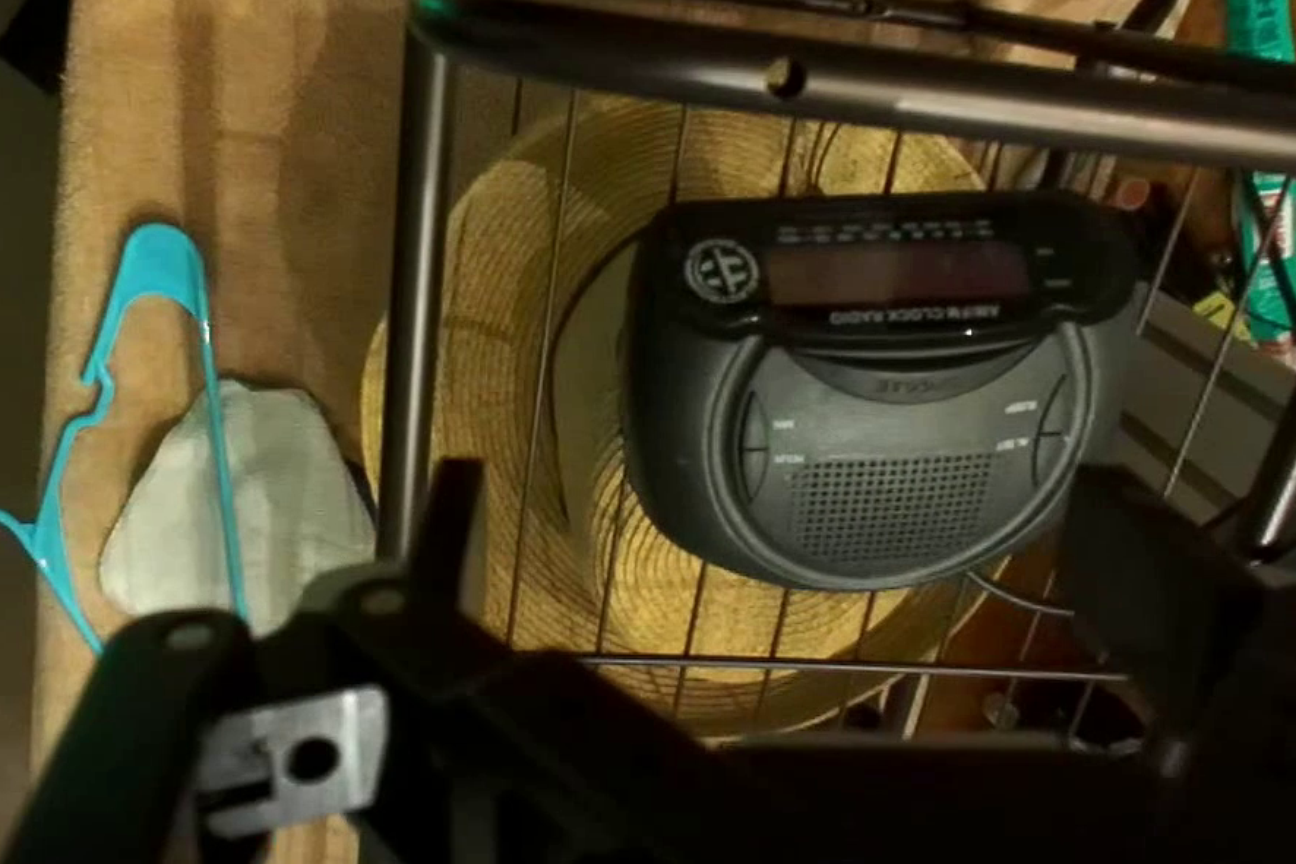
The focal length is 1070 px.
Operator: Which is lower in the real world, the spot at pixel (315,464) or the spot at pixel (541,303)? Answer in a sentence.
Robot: Of the spot at pixel (315,464) and the spot at pixel (541,303), the spot at pixel (315,464) is lower.
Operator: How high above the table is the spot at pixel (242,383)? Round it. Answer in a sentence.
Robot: Relative to the table, the height of the spot at pixel (242,383) is 0 centimeters.
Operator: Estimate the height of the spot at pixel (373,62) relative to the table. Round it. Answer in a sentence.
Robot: The spot at pixel (373,62) is 0 centimeters above the table.
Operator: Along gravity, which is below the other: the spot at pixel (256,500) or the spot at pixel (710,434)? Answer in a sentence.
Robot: The one that's lower is the spot at pixel (256,500).
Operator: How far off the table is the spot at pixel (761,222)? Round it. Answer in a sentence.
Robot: Relative to the table, the height of the spot at pixel (761,222) is 33 centimeters.
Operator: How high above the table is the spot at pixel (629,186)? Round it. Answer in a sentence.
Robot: The spot at pixel (629,186) is 16 centimeters above the table.
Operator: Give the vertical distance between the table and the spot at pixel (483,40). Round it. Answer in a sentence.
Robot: Measured up from the table, the spot at pixel (483,40) is at 39 centimeters.
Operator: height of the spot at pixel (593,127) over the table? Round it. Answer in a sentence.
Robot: The spot at pixel (593,127) is 15 centimeters above the table.
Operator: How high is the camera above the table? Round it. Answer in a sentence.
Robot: The lens's height over the table is 61 centimeters.
